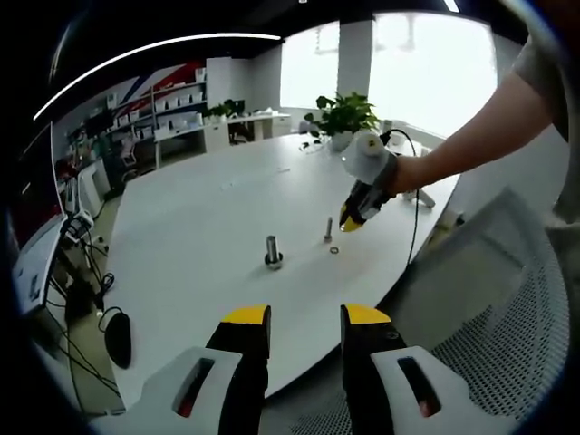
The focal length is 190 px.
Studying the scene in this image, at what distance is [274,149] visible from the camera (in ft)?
3.426

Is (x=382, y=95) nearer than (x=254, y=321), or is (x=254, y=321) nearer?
(x=254, y=321)

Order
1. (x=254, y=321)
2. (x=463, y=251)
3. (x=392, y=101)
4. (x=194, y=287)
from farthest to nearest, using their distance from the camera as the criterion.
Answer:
(x=392, y=101) → (x=194, y=287) → (x=463, y=251) → (x=254, y=321)

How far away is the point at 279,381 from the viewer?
0.193 meters

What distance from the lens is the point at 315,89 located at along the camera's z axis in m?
3.024

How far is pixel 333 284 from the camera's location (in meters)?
0.335

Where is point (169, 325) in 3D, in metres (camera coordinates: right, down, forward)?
(-0.230, 0.181, 0.234)

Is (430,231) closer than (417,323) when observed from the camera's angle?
No

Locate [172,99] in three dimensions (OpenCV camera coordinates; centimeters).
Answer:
(-326.9, -304.0, 323.8)

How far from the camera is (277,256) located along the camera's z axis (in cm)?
35.5

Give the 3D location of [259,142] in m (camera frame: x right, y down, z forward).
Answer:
(-0.297, -0.532, 1.211)

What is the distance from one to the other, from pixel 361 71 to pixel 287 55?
2044mm

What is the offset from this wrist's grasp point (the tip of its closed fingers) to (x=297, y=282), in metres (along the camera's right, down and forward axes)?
(-0.008, 0.062, 0.214)

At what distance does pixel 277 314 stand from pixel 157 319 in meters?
0.229

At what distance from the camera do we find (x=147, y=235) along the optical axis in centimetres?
41.4

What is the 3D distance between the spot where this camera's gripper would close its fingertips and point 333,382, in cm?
19.5

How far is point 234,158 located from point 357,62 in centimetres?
260.7

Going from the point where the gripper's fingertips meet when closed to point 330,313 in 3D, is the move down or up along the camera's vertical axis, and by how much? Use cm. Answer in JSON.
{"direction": "down", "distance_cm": 10.1}

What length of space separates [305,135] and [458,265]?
1.407 m

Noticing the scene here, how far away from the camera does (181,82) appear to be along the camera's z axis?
319.2cm

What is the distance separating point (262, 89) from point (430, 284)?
5214 mm

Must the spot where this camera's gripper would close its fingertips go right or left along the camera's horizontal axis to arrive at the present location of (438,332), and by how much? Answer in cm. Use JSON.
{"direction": "right", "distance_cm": 19.8}

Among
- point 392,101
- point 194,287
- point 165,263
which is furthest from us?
point 392,101

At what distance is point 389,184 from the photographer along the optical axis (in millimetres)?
290

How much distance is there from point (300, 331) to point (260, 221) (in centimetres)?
29.9

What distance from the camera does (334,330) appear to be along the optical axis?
10.31 inches

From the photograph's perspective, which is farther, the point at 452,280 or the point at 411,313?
the point at 411,313
